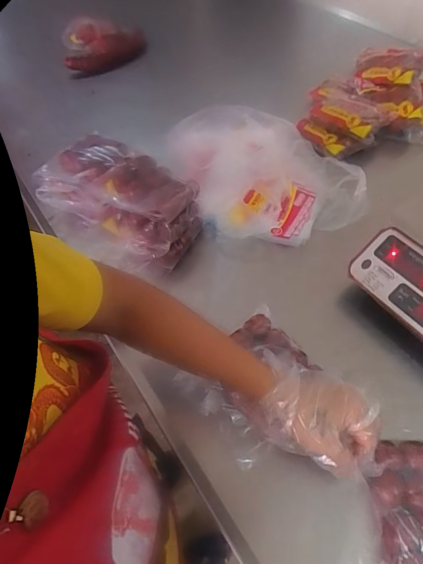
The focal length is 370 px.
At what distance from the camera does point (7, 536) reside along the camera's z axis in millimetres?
208

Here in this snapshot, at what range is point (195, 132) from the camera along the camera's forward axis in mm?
700

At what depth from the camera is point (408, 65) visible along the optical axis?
2.544ft

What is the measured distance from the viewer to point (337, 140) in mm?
722

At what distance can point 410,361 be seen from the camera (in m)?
0.496

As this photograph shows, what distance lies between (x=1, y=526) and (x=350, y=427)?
0.294 meters

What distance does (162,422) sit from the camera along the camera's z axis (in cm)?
46.9

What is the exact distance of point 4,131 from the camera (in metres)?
0.809

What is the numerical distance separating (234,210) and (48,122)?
0.528 m

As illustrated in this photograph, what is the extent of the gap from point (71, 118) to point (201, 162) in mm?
393

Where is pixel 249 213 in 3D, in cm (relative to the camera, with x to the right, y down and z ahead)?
(6.3, -11.2, 60.9)

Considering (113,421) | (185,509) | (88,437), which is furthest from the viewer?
(185,509)

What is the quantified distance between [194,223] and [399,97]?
20.66 inches

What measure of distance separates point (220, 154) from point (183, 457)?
1.626 ft

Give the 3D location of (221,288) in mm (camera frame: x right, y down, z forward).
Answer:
(15, 10, 571)

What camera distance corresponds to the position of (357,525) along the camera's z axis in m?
0.380

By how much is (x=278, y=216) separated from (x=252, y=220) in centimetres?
5.6

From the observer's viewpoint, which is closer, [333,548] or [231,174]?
[333,548]

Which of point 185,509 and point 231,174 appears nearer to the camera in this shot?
point 231,174

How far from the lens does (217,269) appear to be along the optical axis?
1.958 ft

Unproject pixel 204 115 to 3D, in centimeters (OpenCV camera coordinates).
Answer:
(-1.3, -32.0, 71.2)

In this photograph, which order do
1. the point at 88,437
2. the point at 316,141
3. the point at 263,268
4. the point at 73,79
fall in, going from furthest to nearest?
the point at 73,79 → the point at 316,141 → the point at 263,268 → the point at 88,437

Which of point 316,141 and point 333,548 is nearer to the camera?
point 333,548
